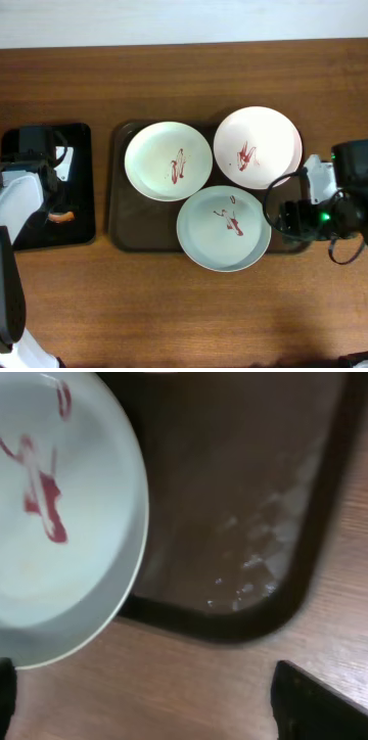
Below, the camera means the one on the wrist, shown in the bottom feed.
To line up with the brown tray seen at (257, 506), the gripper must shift right.
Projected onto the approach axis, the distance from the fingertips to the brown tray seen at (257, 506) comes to 0.103 m.
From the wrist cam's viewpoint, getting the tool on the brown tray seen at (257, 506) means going up.
